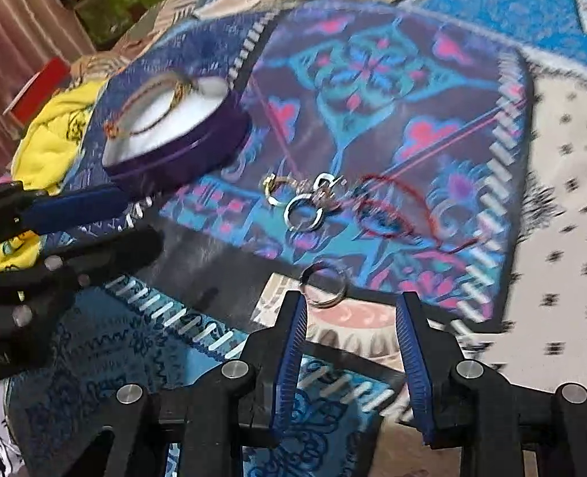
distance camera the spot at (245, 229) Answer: I'd estimate 19.5cm.
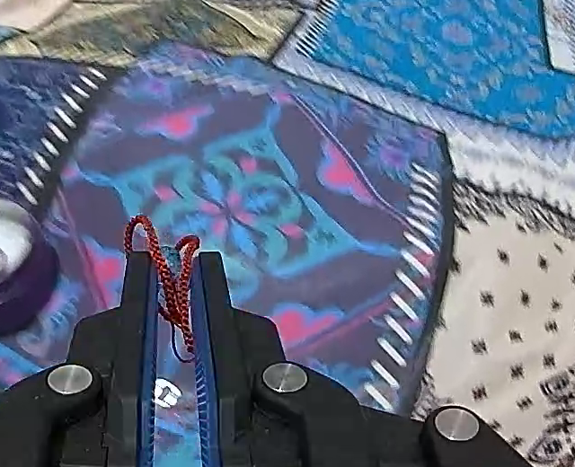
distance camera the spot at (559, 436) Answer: I'd estimate 18.9cm.
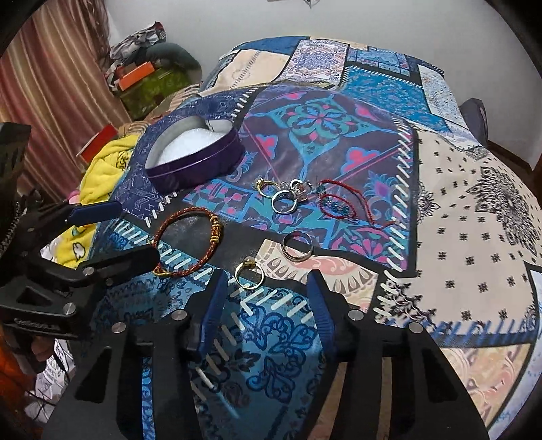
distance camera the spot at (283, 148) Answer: I'd estimate 19.4cm.
